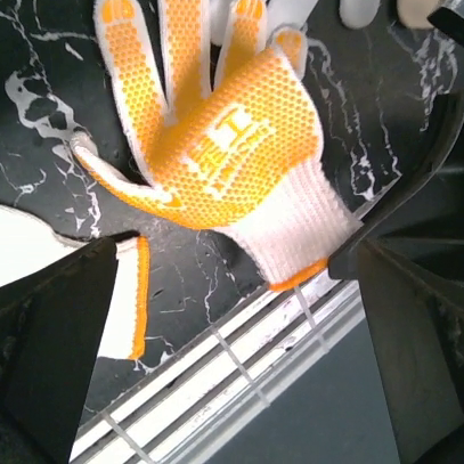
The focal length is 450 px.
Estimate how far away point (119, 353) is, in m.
0.273
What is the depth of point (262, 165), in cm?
24.7
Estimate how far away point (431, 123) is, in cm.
25.8
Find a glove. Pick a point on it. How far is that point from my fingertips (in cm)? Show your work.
Where the fingertips would meet: at (235, 250), depth: about 14.9 cm
Glove: at (227, 159), depth: about 24.1 cm
Forward = object depth - fingertip depth = 24.1 - 14.9 = 9.2 cm
Right of the fingertips: about -0.5 cm
Down from the fingertips: about -3.8 cm
Straight-line distance = sqrt(forward^2 + right^2 + down^2) = sqrt(9.2^2 + (-0.5)^2 + (-3.8)^2) = 10.0 cm
